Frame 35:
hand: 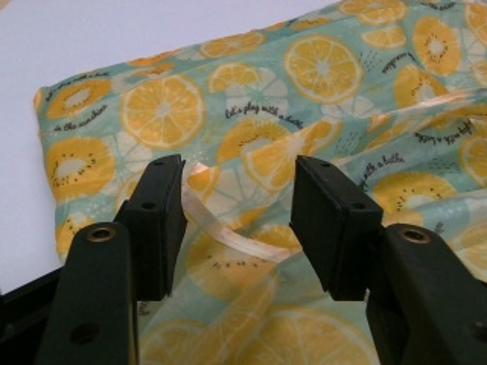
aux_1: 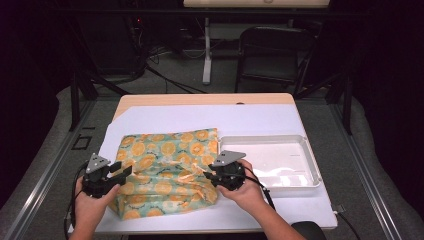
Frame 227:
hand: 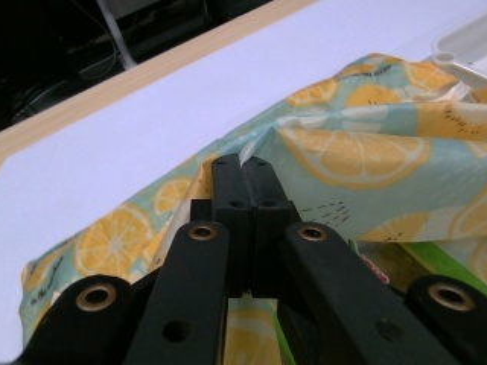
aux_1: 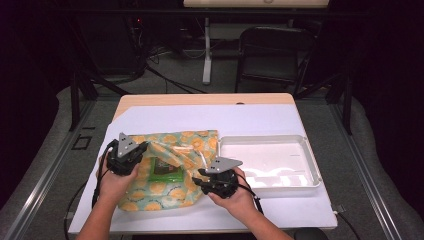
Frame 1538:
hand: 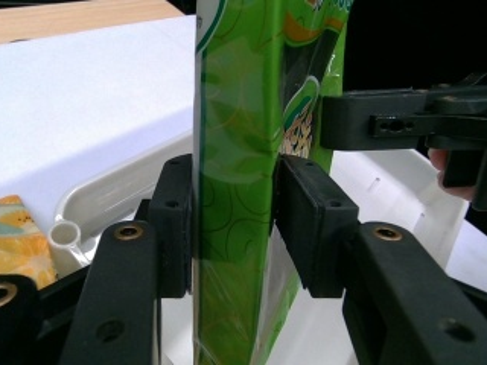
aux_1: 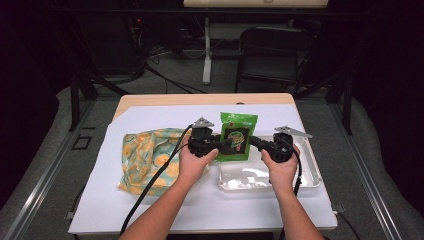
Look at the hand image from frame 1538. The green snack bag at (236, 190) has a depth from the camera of 8.5 centimetres.
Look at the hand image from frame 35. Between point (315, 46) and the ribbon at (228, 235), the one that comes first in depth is the ribbon at (228, 235).
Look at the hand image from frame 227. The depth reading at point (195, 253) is 6.8 centimetres.
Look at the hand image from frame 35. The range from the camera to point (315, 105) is 21.3 centimetres.
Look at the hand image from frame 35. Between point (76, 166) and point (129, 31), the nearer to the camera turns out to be point (76, 166).
